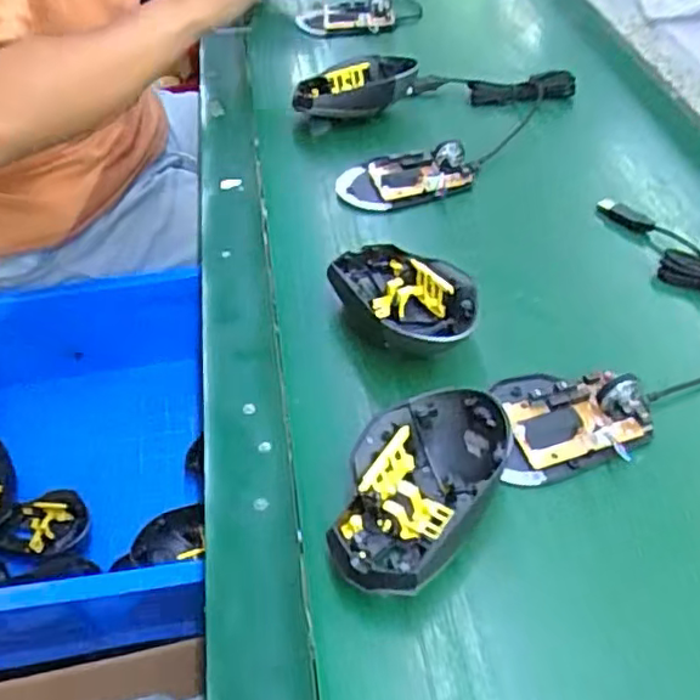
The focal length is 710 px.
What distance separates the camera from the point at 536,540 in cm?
37.5

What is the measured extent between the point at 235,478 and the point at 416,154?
316 mm

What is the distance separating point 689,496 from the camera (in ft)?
1.278

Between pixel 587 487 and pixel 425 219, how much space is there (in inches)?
10.06

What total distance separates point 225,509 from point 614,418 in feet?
0.743

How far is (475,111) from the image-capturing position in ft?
2.103

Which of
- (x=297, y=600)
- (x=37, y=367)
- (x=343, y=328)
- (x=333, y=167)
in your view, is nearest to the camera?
(x=297, y=600)

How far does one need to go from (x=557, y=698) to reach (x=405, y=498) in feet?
0.377

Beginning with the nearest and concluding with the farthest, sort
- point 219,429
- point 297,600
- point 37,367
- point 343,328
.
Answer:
point 297,600, point 219,429, point 343,328, point 37,367

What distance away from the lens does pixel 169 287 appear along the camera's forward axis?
847mm

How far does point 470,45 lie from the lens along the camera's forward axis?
1046 mm

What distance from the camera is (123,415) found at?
3.050ft

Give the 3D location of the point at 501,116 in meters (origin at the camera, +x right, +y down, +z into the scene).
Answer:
(0.136, -0.210, 0.636)

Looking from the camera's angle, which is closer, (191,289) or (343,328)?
(343,328)

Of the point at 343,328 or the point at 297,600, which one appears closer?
the point at 297,600

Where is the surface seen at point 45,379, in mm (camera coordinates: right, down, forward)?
(-387, 38, 898)

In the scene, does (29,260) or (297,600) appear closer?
(297,600)

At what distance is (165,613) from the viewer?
690 millimetres

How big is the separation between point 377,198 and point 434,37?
0.557m

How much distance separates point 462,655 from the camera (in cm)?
33.5

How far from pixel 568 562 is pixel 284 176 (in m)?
0.411

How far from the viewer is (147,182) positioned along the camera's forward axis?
86.6cm

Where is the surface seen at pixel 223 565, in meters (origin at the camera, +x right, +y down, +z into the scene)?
(-0.066, 0.112, 0.367)
